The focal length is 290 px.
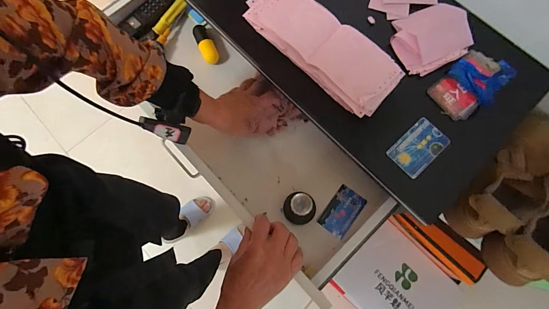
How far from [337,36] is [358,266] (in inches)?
24.51

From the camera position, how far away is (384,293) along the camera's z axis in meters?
0.792

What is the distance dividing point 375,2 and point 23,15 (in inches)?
19.27

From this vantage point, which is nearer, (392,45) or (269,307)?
(392,45)

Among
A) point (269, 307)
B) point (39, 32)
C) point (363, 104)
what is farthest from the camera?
point (269, 307)

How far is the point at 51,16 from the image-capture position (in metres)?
0.279

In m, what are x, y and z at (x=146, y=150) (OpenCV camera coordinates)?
(-0.578, -0.018, 1.335)

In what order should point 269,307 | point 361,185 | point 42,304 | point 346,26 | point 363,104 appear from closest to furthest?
point 42,304, point 363,104, point 346,26, point 361,185, point 269,307

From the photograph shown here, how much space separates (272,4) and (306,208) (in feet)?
1.114

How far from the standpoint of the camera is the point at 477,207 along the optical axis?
456 millimetres

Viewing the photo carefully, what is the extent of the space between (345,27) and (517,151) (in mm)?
348

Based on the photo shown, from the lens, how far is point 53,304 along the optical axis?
252mm

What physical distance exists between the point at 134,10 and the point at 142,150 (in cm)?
82.9

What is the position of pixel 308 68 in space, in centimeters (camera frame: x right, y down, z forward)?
(5.3, -13.3, 45.3)

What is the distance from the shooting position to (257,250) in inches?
15.56

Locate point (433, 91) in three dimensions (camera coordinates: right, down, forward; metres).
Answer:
(0.250, -0.099, 0.462)

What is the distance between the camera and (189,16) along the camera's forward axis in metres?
0.634

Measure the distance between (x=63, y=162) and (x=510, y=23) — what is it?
81.1cm

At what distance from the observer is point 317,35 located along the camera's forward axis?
18.35 inches

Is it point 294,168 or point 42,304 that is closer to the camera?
point 42,304

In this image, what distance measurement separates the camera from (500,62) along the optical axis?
1.490 feet

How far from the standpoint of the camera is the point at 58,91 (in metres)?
1.214

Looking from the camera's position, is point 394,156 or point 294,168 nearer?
point 394,156
